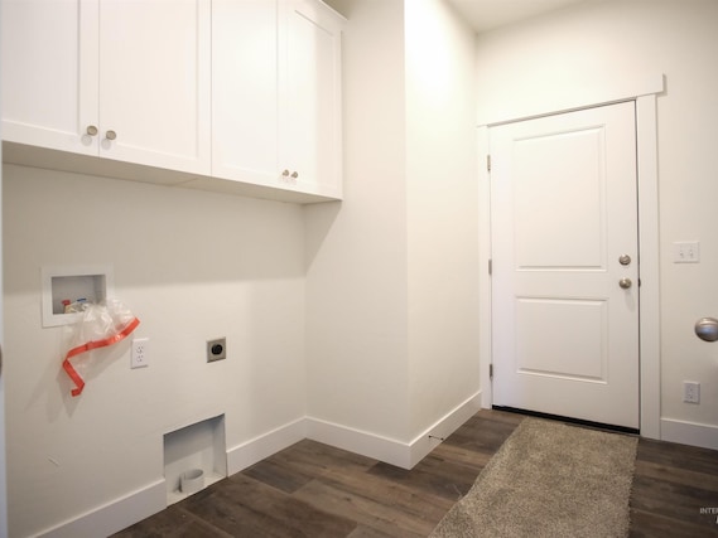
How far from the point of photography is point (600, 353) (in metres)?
2.53

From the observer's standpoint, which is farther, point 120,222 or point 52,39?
point 120,222

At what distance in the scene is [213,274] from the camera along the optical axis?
1.98 meters

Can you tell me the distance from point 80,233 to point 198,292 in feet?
1.80

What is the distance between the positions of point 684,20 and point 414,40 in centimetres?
155

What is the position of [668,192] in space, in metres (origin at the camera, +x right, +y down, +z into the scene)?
(1.79, -0.44, 2.32)

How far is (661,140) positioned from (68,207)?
301 centimetres

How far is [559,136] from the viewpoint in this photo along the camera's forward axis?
2.62 metres

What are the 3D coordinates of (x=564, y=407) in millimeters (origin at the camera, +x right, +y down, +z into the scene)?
(1359, 918, 2649)

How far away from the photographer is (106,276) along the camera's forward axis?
5.26ft

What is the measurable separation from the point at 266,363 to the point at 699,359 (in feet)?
7.95

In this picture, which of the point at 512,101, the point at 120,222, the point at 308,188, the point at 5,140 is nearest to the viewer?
the point at 5,140

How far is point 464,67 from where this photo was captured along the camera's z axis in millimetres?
2736

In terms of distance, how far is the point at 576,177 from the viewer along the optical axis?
2.57m

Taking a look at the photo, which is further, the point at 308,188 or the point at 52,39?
the point at 308,188

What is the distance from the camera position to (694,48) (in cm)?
224

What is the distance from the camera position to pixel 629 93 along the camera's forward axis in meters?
2.40

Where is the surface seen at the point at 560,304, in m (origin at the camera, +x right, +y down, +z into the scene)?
(1.33, 0.23, 2.65)

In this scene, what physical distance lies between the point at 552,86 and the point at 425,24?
3.23ft

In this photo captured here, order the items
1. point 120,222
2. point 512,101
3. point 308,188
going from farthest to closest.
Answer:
point 512,101 → point 308,188 → point 120,222

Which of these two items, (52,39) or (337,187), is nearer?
(52,39)

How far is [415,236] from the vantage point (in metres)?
2.16

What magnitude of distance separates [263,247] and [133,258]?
69 centimetres
